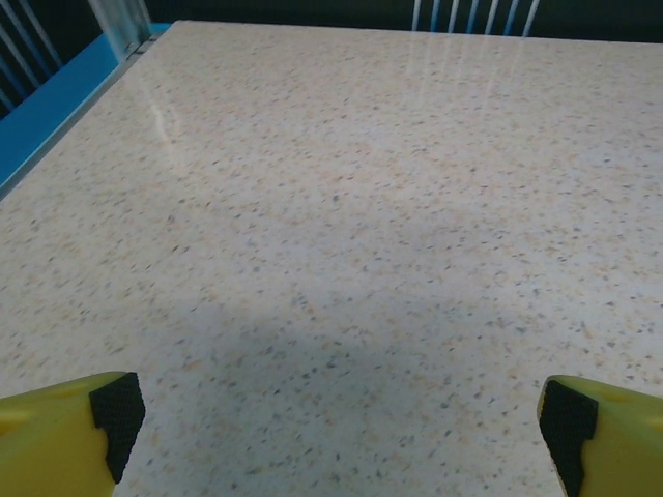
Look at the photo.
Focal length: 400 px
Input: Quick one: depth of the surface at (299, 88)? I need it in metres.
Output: around 0.343 m
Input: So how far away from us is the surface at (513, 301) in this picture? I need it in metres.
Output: around 0.207 m
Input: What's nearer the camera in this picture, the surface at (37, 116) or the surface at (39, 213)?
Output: the surface at (39, 213)
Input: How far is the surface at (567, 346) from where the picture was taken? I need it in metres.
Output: around 0.191 m
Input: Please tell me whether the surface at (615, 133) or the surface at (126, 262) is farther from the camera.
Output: the surface at (615, 133)
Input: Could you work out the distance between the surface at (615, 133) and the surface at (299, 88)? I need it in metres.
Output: around 0.246 m
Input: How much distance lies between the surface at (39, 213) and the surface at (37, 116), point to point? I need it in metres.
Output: around 0.148 m
